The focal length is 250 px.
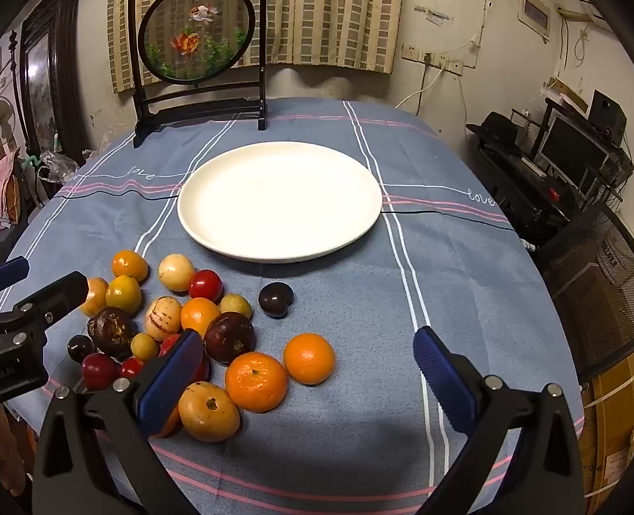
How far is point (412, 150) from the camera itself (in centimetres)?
45.6

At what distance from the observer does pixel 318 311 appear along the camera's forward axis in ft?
0.733

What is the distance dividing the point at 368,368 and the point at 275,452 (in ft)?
0.328

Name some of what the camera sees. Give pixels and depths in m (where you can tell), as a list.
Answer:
- monitor (572, 153)
- black-framed round goldfish screen (199, 33)
- white plate (213, 235)
- fruits (310, 359): 0.167 m

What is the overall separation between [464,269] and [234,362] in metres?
0.259

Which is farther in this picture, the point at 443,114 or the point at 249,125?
the point at 443,114

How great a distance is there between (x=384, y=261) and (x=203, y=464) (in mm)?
255

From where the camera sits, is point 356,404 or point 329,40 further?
point 329,40

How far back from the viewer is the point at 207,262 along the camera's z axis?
10.00 inches

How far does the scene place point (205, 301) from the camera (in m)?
0.194

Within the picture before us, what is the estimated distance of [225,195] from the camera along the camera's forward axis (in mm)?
328

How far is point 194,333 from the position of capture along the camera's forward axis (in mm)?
94

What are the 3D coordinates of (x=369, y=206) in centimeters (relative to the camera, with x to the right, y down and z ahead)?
(6.4, -6.2, 30.1)

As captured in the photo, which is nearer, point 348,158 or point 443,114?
point 348,158

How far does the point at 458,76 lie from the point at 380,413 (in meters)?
1.448

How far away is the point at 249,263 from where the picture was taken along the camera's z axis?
0.255m

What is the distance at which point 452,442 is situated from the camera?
14.2cm

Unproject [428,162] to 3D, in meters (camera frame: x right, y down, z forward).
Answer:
(0.214, -0.180, 0.429)
